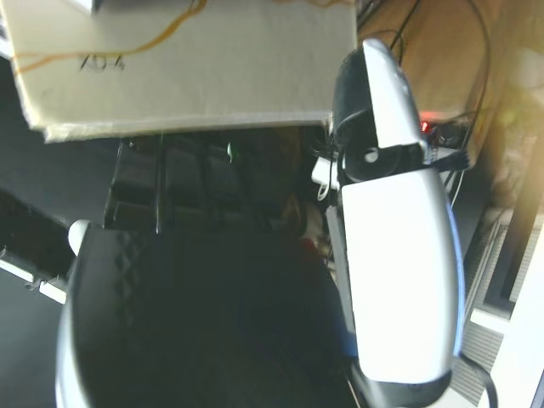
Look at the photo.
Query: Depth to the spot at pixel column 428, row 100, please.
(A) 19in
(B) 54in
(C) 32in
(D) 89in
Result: A
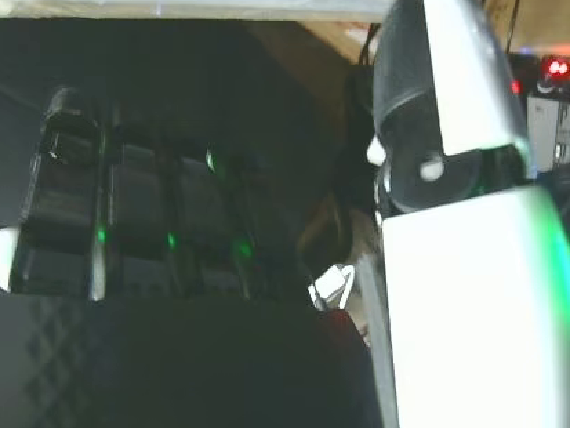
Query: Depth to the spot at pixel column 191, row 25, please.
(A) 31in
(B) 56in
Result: A
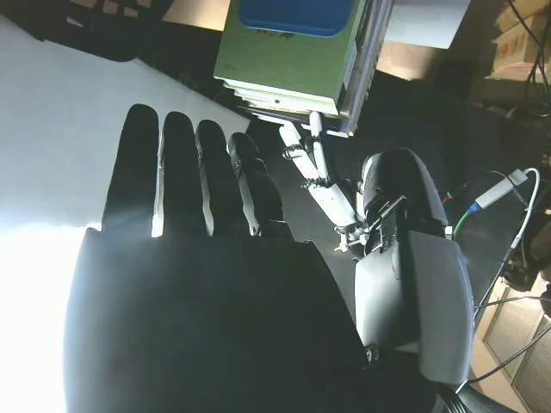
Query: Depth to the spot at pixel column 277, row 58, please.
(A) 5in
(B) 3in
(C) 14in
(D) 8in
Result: C
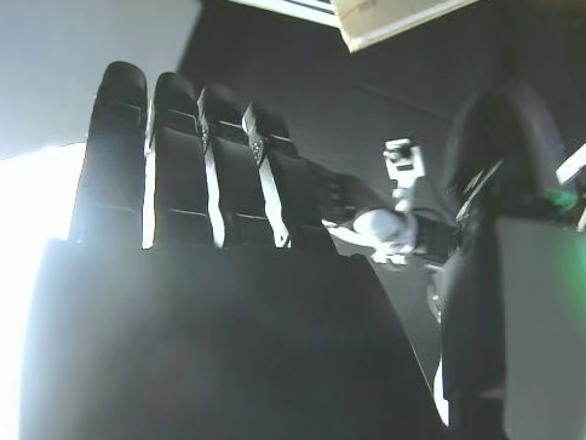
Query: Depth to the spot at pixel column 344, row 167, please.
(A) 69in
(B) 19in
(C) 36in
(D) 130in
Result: C
